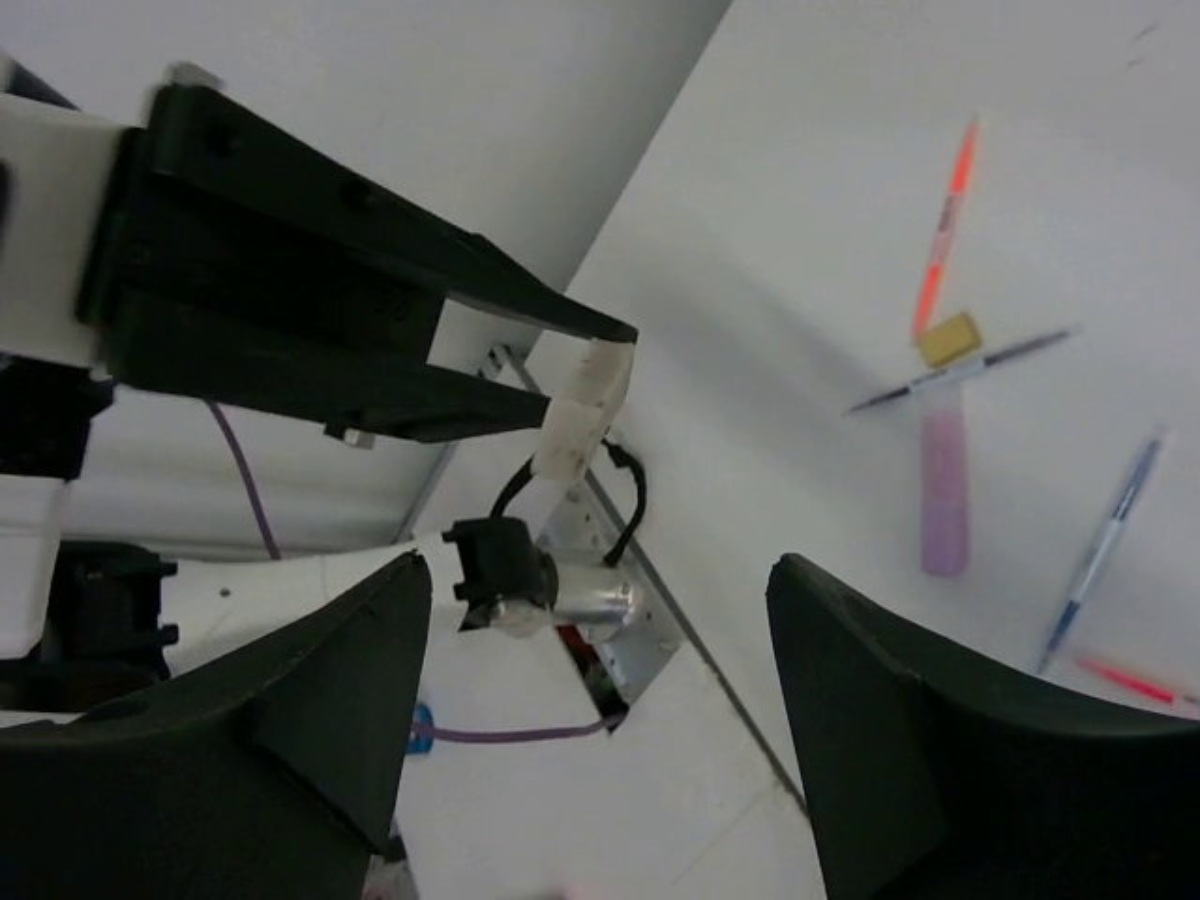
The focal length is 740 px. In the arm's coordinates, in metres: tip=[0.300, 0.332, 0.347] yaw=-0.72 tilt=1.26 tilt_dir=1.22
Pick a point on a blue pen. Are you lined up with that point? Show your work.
Blue pen: pixel (1097, 554)
Spot straight below the gripper: (1115, 606)
Error right in the picture ≈ -0.004 m
Error up in the picture ≈ 0.027 m
Picture right, in the arm's axes = (cos(yaw), sin(yaw)) = (cos(-0.72), sin(-0.72)) = (0.752, -0.659)
Picture up, in the arm's axes = (-sin(yaw), cos(yaw)) = (0.659, 0.752)
Move = error right × picture right + error up × picture up = -0.004 × (0.752, -0.659) + 0.027 × (0.659, 0.752) = (0.015, 0.023) m
New position = tip + move = (0.300, 0.332) + (0.015, 0.023) = (0.315, 0.355) m
Distance to move = √(0.015² + 0.023²) = 0.027 m
Lined up (within 0.02 m)? 0.027 ≥ 0.02, so no
